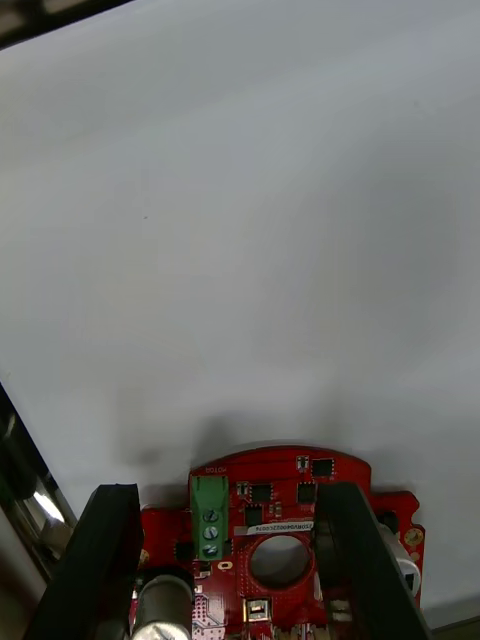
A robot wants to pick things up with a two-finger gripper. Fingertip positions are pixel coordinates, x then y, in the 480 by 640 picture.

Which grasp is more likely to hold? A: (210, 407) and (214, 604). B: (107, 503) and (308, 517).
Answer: B

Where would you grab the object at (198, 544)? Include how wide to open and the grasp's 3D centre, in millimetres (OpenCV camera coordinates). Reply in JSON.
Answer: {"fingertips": [[153, 511], [265, 508]], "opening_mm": 32, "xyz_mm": [-6, 57, 111]}

